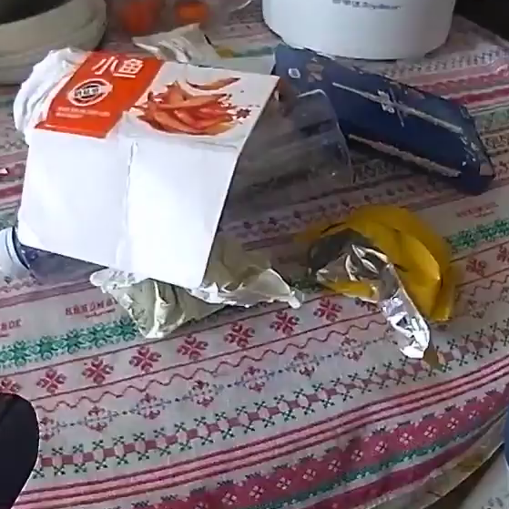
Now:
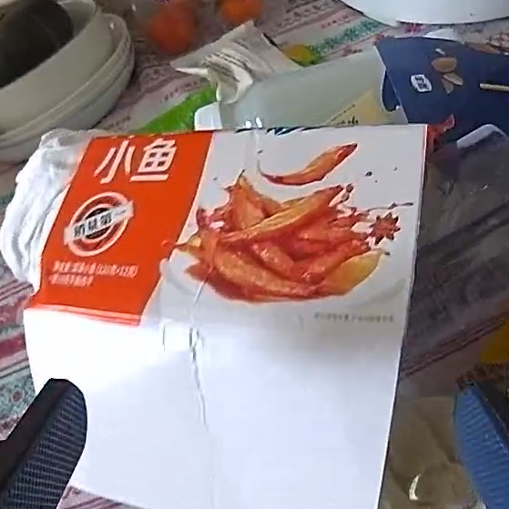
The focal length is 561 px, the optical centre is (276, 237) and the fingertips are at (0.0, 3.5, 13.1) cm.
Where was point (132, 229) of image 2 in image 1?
[109, 96]
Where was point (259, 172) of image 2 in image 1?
[186, 81]
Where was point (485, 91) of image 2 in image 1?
[335, 87]
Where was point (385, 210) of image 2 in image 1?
[245, 107]
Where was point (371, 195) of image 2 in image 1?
[240, 100]
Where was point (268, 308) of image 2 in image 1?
[176, 136]
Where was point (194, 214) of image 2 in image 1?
[146, 94]
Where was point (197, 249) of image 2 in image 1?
[144, 108]
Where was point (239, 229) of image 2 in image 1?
[169, 103]
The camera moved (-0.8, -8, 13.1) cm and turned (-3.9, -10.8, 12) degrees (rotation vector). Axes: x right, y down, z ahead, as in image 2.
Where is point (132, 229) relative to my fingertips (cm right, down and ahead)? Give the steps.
Match in image 1: (109, 96)
Lens distortion: too large to triangulate
Depth by eye: about 16.5 cm
Right of the camera = (x - centre x) * depth / focal length = (132 - 276) * 16.5 / 561 = -4.2 cm
Down from the camera = (y - centre y) * depth / focal length = (229 - 237) * 16.5 / 561 = -0.2 cm
Offset = (right, down, depth) - fingertips = (-4.2, -0.2, 16.5) - (0.0, 3.5, 13.1) = (-4.2, -3.7, 3.4) cm
Between the fingers? no
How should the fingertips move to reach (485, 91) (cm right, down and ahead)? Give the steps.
Match in image 1: (335, 87)
Lens distortion: too large to triangulate
Depth by eye: about 23.4 cm
Right of the camera: about 9.4 cm
Down from the camera: about -6.6 cm
Offset = (right, down, depth) - fingertips = (9.4, -6.6, 23.4) - (0.0, 3.5, 13.1) = (9.4, -10.1, 10.3) cm
Between the fingers? no
